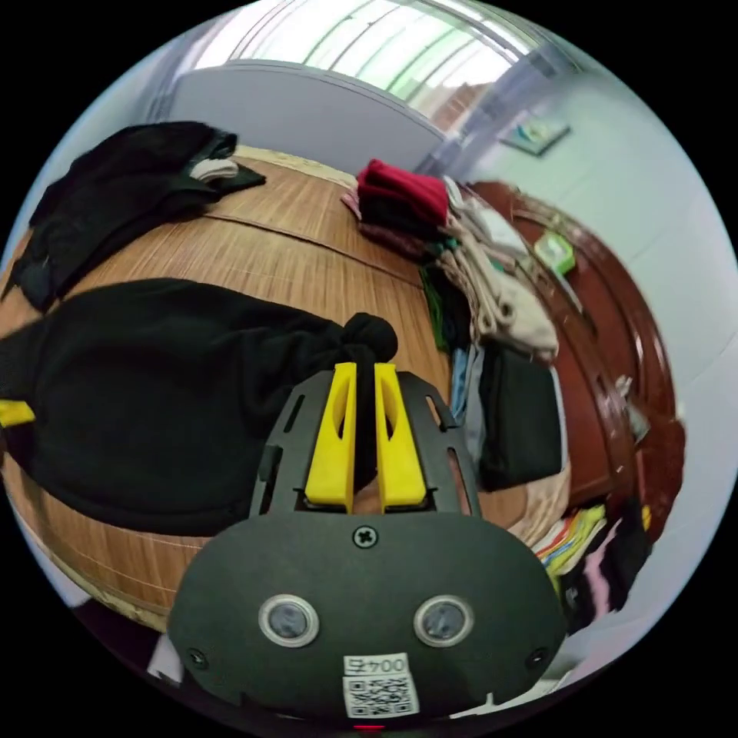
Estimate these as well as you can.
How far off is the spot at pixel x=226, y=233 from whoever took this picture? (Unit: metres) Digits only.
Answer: 0.314
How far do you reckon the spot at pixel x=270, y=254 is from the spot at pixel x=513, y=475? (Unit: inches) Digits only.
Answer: 22.5
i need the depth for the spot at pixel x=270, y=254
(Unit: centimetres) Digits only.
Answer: 34.5
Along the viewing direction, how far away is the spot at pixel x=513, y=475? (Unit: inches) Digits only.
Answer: 10.6
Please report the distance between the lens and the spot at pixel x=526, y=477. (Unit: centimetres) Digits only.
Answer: 27.9
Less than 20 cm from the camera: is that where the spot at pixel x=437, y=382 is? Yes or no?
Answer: No.
